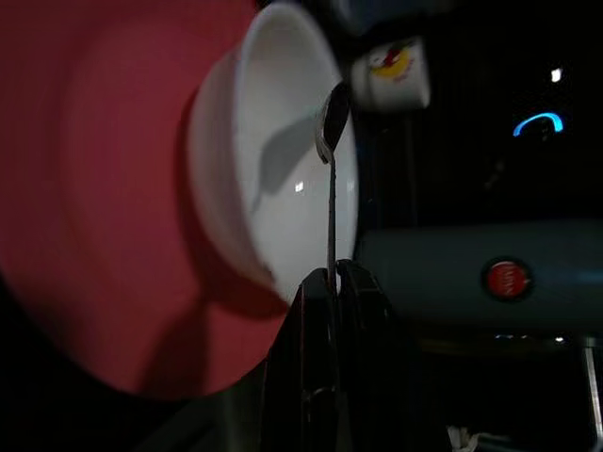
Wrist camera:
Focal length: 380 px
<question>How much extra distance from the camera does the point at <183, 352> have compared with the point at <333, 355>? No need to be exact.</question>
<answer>~3 inches.</answer>
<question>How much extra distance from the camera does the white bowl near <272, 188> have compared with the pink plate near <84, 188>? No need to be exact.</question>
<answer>~5 inches.</answer>
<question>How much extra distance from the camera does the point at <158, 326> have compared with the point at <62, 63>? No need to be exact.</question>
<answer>~1 inch.</answer>
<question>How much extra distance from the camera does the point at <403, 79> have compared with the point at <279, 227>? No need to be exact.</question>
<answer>~8 inches.</answer>
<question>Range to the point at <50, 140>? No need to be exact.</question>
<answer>~5 inches.</answer>
